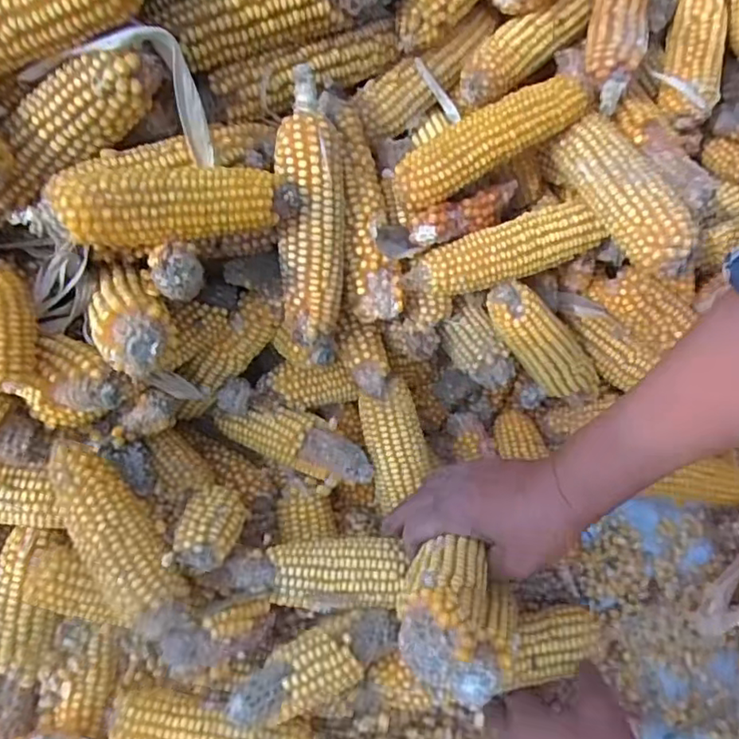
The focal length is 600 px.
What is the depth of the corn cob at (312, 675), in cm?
41.0
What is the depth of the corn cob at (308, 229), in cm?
44.8
